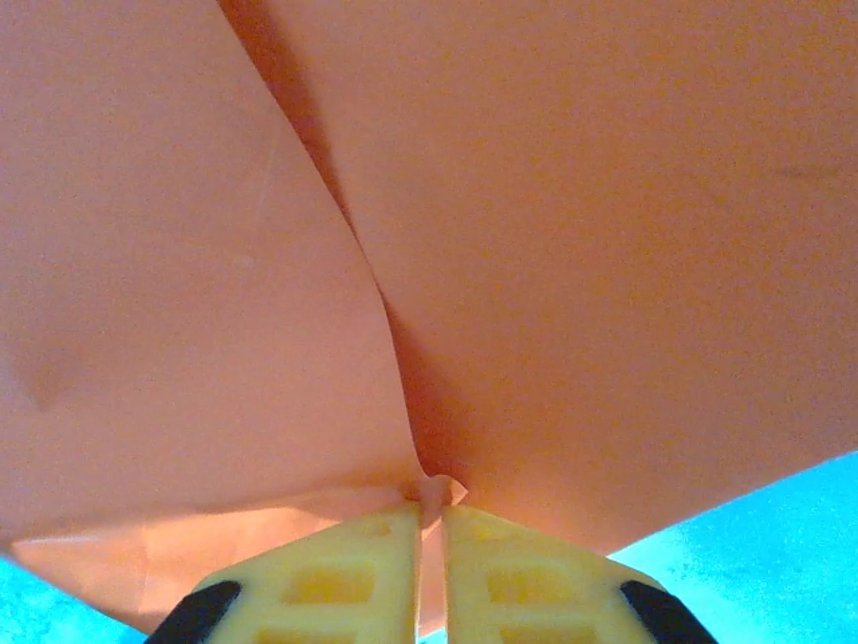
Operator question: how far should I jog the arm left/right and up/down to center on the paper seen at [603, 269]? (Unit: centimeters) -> Shift 2.4 centimetres to the right and 4.8 centimetres up.
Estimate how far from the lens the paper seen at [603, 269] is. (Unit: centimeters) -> It's roughly 7.5 centimetres from the lens.
